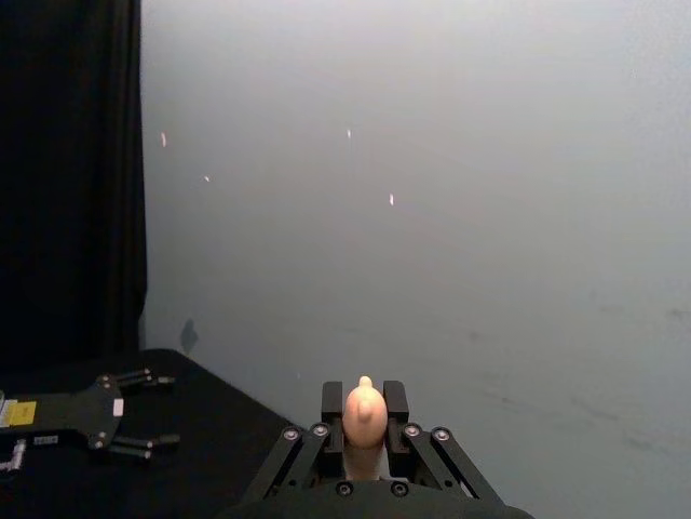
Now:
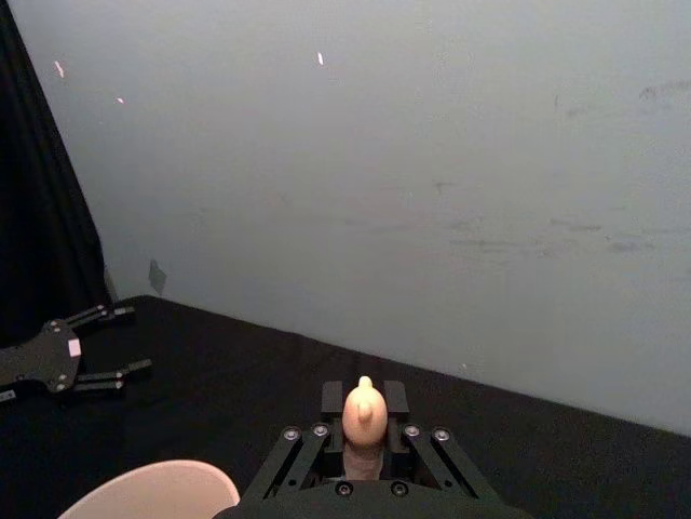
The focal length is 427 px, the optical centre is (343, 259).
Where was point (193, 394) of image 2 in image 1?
[200, 470]
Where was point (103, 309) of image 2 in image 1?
[149, 374]
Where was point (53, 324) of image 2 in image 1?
[105, 379]
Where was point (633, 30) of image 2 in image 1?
[666, 260]
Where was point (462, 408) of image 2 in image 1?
out of view
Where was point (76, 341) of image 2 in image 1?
[120, 400]
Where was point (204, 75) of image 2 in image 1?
[287, 182]
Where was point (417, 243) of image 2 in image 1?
[443, 381]
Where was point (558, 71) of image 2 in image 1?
[598, 273]
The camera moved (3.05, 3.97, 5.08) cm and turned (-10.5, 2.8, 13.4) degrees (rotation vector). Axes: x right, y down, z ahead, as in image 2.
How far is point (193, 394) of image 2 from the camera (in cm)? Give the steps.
In image 1: (200, 470)
Lens distortion: small
Without the rotation = (200, 470) rotated by (10.5, -2.8, -13.4) degrees = (229, 410)
Parallax in x = 229 − 193 = 36 px
Pixels from centre = 229 − 343 = -114 px
Depth = (focal length × move right − pixels from centre × move ahead) / parallax = (427 × 3.05 − (-114) × 5.08) / 36 = (1302.35 − (-579.12)) / 36 = 1881.47 / 36 = 52.3 cm
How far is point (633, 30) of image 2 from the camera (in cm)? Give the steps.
In image 1: (666, 260)
Lens distortion: small
Without the rotation = (666, 260) rotated by (10.5, -2.8, -13.4) degrees = (627, 110)
Parallax in y = 110 − 30 = 80 px
Pixels from centre = 110 − 259 = -149 px
Depth = (focal length × move down − pixels from centre × move ahead) / parallax = (427 × 3.97 − (-149) × 5.08) / 80 = (1695.19 − (-756.92)) / 80 = 2452.11 / 80 = 30.7 cm
